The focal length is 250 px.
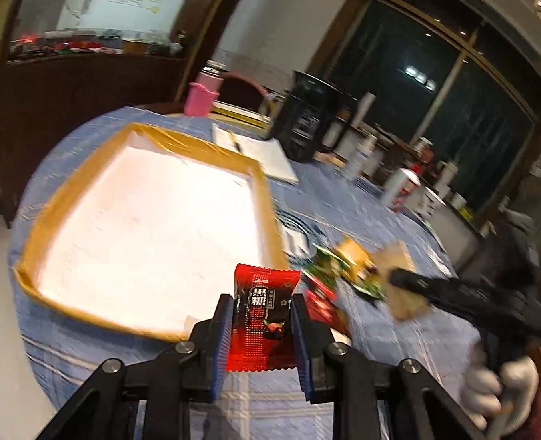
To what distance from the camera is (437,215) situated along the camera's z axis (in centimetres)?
158.5

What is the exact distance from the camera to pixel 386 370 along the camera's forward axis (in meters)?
0.064

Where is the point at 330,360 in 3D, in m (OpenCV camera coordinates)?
(0.020, 0.045, 0.069)

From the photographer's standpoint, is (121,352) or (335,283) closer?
(121,352)

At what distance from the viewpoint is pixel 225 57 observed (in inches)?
66.98

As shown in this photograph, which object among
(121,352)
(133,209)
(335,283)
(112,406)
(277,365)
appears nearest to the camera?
(112,406)

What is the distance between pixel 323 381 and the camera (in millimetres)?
63

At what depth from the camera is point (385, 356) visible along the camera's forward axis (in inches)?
9.84

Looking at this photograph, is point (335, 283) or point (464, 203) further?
point (464, 203)

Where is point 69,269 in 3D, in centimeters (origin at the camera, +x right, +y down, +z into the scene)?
(-17.2, 3.9, 15.6)

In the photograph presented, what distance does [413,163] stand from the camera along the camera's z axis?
1.538 meters

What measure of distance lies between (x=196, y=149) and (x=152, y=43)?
4.277 feet

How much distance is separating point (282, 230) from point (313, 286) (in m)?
0.108

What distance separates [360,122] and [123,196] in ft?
5.762

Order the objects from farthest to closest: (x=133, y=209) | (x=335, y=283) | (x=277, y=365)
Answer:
(x=335, y=283) → (x=133, y=209) → (x=277, y=365)

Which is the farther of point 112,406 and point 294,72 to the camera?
point 294,72

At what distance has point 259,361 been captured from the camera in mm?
104

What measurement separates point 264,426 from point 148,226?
223mm

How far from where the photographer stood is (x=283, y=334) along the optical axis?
0.362 feet

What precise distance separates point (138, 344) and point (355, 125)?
1825 millimetres

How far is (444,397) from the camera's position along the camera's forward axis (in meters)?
0.044

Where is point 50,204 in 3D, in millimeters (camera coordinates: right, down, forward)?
(-190, -19, 151)

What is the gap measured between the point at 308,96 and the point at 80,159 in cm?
53.7
